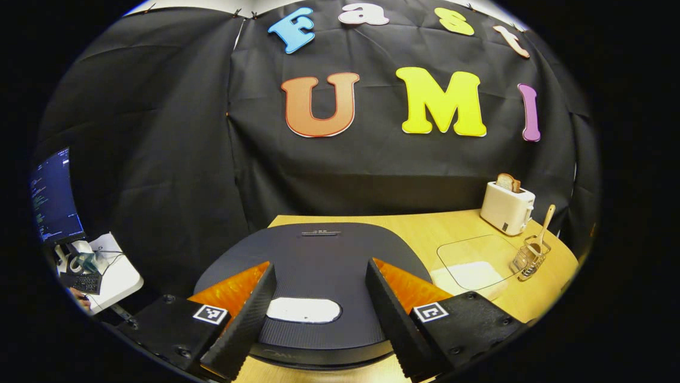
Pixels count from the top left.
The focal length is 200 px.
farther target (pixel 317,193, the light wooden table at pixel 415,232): Pixel 317,193.
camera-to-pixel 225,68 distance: 594mm.
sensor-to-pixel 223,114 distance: 661mm.
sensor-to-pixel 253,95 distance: 647mm.
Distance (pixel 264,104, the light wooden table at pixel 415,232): 791mm.
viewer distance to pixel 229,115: 673mm.
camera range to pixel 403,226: 637mm.
